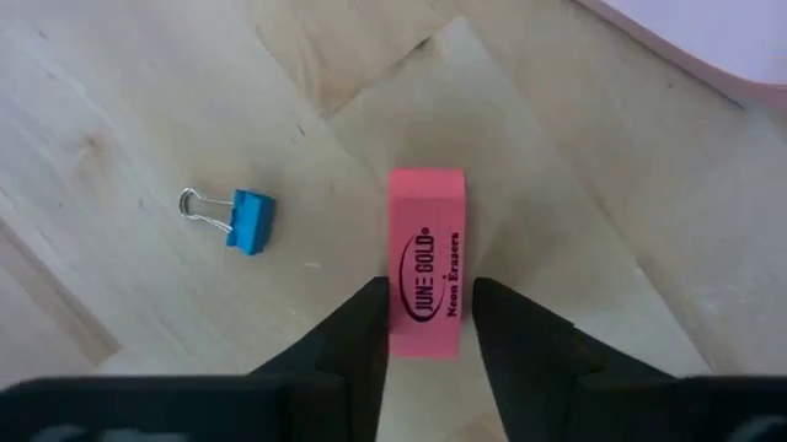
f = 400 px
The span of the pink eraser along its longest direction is 0.051 m.
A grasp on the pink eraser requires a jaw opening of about 0.019 m.
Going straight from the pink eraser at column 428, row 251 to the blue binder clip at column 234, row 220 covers 0.052 m.
